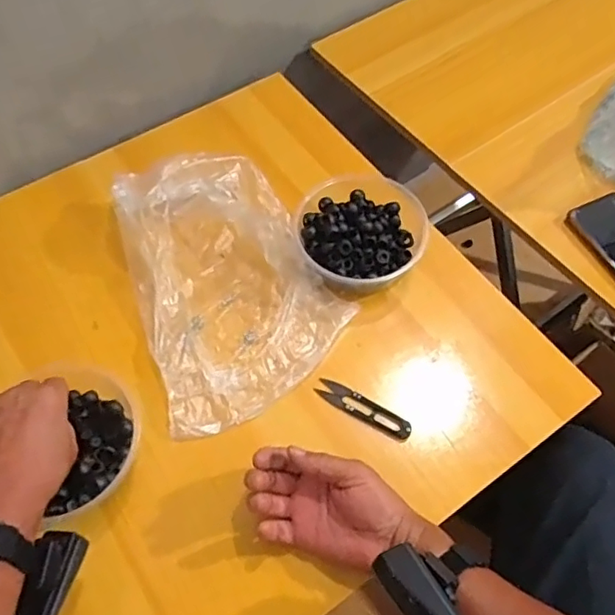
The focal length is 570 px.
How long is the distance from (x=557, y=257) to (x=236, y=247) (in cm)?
37.3

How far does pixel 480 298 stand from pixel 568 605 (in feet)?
1.025

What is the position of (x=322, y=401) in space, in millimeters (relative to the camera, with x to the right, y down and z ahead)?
(15, 94, 573)

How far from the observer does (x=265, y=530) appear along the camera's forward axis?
1.549 feet

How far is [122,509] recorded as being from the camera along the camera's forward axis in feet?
1.726

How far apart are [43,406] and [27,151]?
0.389 m

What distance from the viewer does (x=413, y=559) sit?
422 millimetres

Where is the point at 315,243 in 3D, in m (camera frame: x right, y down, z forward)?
(0.009, -0.069, 0.625)

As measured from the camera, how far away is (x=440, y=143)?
1.049 m

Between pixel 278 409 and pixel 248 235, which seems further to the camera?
pixel 248 235

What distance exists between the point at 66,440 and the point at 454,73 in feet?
2.719

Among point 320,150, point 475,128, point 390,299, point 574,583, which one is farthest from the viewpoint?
point 475,128

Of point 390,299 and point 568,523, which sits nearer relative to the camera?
point 568,523

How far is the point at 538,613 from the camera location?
39.7 cm

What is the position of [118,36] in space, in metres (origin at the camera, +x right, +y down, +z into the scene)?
(-0.226, -0.325, 0.707)

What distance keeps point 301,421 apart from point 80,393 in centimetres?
21.9

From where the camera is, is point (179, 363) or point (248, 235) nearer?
point (179, 363)

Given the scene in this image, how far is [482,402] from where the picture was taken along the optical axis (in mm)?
572

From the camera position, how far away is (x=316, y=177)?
0.717 m

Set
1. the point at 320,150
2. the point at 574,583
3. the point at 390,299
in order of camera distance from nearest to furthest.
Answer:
1. the point at 574,583
2. the point at 390,299
3. the point at 320,150

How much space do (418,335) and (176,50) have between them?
1.592ft

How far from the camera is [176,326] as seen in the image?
0.606m

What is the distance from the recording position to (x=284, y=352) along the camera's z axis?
0.602m
